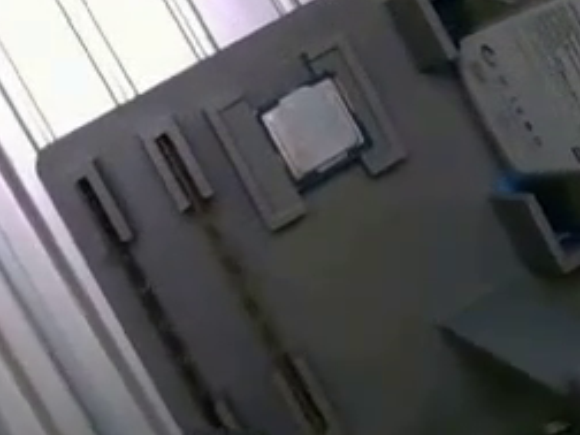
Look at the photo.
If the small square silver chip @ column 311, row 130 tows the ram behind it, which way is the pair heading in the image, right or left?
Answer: right
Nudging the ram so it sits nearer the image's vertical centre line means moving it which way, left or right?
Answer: right
